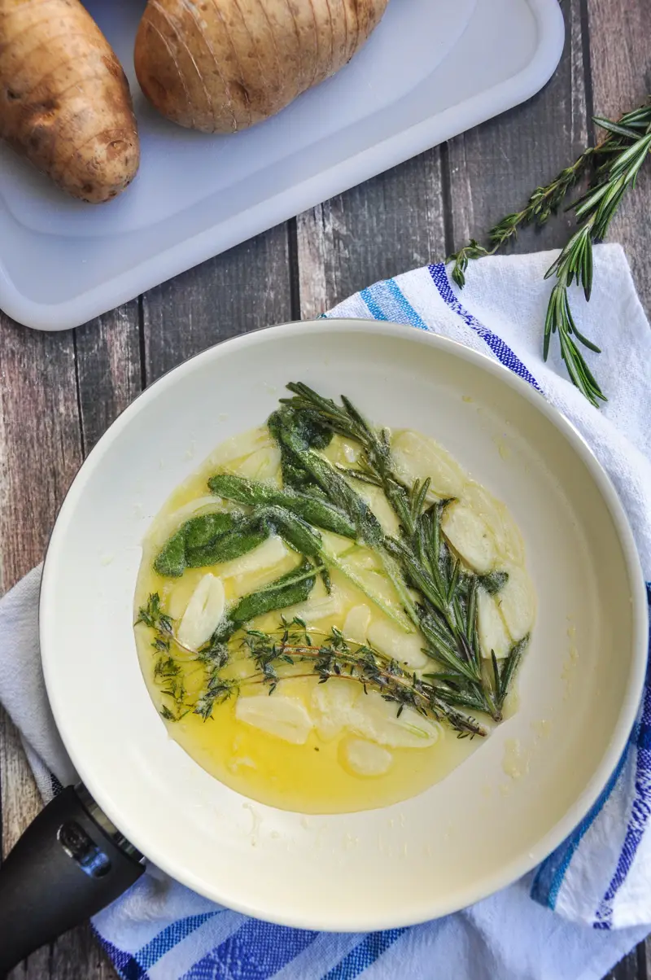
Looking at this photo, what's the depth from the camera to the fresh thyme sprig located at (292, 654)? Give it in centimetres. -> roughly 39.7 cm
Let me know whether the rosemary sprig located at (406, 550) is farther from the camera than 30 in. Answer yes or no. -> no
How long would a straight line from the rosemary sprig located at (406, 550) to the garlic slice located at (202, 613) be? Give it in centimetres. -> roughly 8.1 cm
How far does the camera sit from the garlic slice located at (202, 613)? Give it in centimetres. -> roughly 40.2 cm
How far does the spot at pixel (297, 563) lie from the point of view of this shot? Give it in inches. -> roughly 16.0 in
